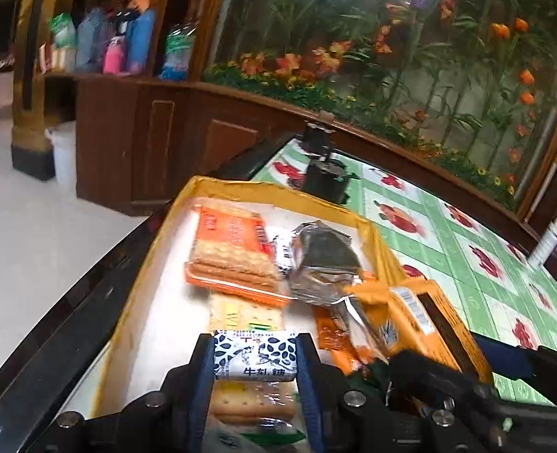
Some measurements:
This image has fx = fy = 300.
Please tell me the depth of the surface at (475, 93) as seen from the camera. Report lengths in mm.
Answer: about 1120 millimetres
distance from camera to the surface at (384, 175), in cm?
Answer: about 65.3 centimetres
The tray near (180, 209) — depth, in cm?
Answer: about 22.6 centimetres
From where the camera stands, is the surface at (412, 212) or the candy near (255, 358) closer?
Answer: the candy near (255, 358)
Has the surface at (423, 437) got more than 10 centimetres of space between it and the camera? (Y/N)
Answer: N
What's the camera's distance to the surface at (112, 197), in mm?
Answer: about 1448 millimetres
